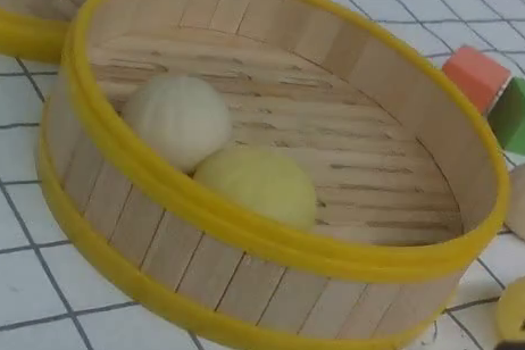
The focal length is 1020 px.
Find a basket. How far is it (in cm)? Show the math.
Location: (325, 293)
Endpoints: (60, 66), (465, 268)
Apparent size = √((465 − 60)² + (268 − 66)²) = 453 px
True size ≈ 18.9 cm
Distance from the camera = focal length × true size ÷ apparent size = 1020 × 18.9 ÷ 453 = 42.6 cm
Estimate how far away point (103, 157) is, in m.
0.415
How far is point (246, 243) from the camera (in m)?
0.393
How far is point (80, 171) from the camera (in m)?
0.431
